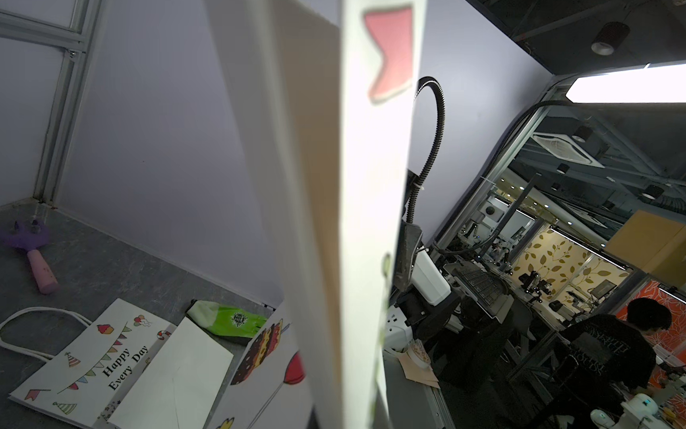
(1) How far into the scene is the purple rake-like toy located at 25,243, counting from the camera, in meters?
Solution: 0.545 meters
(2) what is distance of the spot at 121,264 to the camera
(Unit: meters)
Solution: 0.652 meters
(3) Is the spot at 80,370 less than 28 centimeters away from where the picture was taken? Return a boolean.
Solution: False
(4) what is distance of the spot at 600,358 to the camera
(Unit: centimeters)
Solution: 176.2 centimeters
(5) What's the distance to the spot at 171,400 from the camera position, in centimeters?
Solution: 48.1 centimeters
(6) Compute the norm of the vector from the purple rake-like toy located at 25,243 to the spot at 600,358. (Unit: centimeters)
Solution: 275.4 centimeters
